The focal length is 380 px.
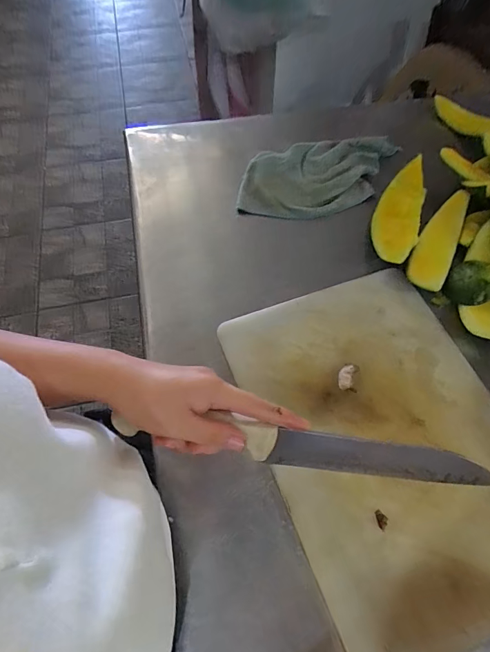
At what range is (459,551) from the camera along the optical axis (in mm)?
335

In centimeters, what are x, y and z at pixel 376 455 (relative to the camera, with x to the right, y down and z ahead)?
(10.2, 10.0, 29.8)

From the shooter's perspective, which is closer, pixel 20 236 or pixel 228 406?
pixel 228 406

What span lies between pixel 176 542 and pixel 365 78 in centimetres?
121.2

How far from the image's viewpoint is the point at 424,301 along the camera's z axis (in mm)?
465

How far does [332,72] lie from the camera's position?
1.036 meters

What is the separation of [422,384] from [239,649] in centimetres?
29.4

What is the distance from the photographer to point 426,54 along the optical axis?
896 mm

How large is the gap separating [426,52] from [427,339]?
2.704 feet

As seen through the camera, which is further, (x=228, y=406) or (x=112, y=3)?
(x=112, y=3)

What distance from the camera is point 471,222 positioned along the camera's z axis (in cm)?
49.9

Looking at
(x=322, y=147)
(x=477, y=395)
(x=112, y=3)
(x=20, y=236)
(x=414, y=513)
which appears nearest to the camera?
(x=414, y=513)

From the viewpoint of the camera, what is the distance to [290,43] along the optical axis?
0.914 meters

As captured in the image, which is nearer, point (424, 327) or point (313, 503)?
point (313, 503)

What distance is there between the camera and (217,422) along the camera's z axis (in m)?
0.295

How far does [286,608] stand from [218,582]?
6.0cm

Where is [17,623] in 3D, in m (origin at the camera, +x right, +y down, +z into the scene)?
(-0.084, 0.110, 0.141)

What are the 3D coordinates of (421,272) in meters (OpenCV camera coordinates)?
(0.216, -0.066, 0.470)

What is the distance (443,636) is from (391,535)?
0.252ft

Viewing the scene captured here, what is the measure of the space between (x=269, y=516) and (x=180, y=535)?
8.2 centimetres

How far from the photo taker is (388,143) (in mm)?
575

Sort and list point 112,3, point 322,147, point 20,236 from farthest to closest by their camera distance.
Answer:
point 112,3
point 20,236
point 322,147

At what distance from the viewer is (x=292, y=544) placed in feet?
1.109
